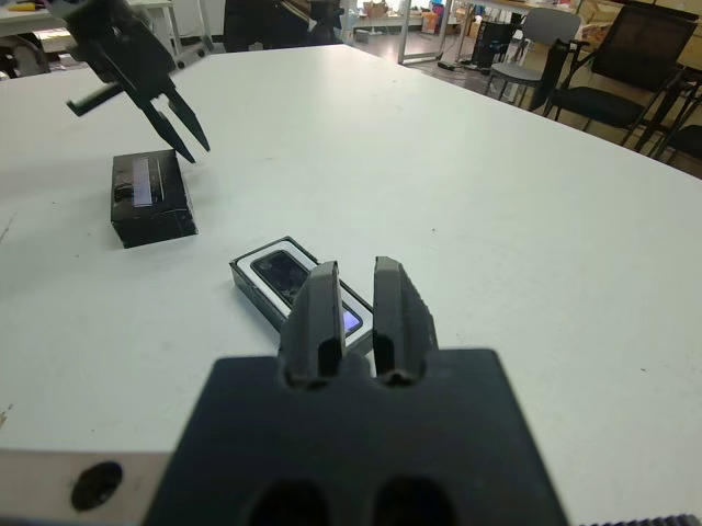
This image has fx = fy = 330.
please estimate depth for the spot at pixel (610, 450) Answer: Looks like 17.5 cm.
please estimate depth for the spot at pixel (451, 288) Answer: Looks like 25.3 cm.
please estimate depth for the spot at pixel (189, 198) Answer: Looks like 28.4 cm.
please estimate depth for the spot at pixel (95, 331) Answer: Looks like 20.2 cm.
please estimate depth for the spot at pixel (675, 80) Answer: Looks like 166.7 cm.
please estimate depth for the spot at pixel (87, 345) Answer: Looks like 19.4 cm.
